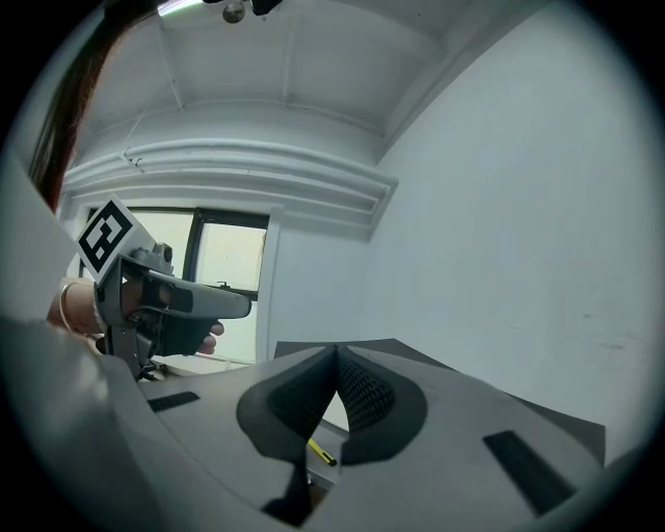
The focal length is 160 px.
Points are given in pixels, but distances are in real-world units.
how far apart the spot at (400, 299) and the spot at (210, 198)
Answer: 212.7 centimetres
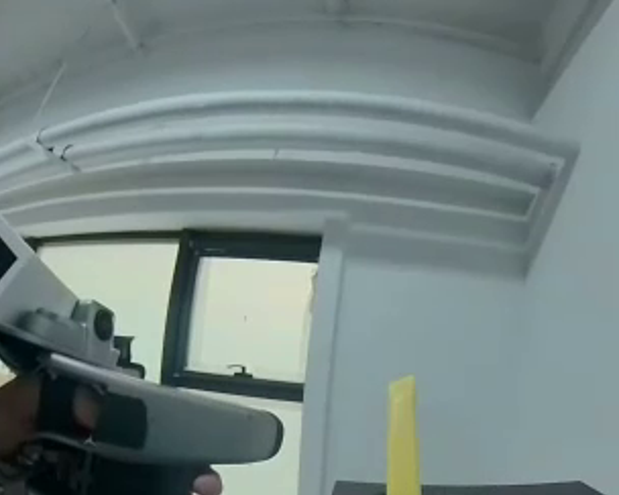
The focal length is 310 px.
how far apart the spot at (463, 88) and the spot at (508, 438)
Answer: 213.2 centimetres
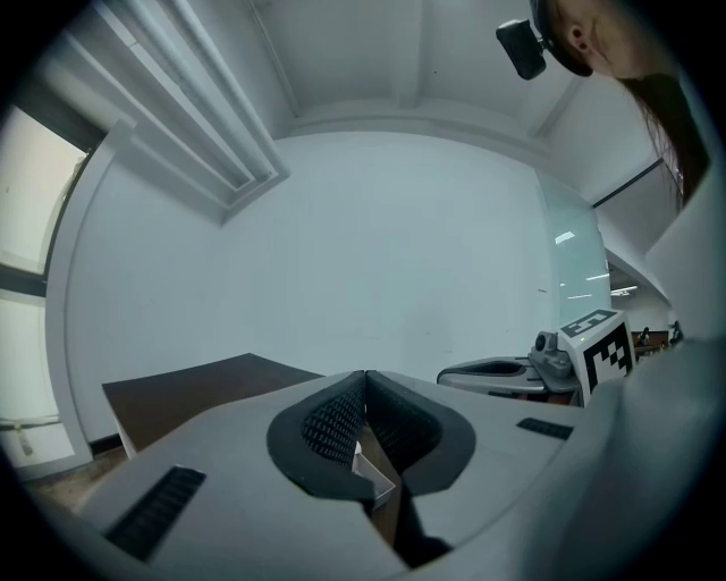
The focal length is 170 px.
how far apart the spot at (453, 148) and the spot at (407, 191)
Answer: 68.1 centimetres
